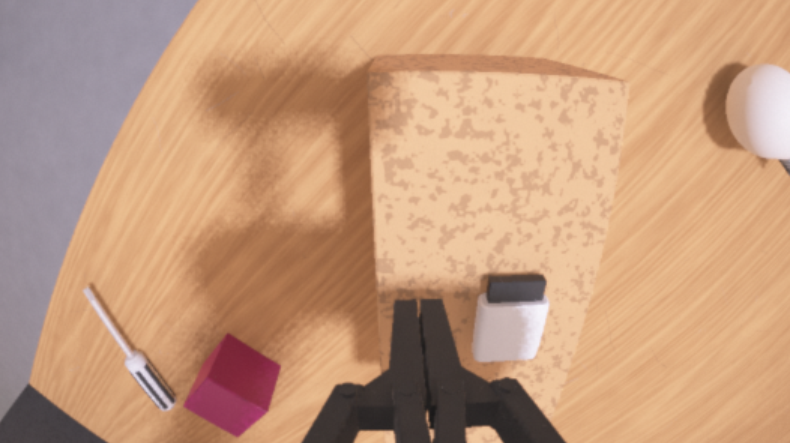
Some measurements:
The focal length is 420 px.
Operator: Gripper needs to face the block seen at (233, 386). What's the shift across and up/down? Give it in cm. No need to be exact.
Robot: 11 to the left, 11 down
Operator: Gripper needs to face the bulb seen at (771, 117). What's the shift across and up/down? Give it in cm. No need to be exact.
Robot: 19 to the right, 7 up
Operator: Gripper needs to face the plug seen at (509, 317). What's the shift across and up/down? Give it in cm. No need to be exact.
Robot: 3 to the right, 0 down
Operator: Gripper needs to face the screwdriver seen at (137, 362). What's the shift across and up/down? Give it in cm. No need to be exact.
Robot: 20 to the left, 13 down
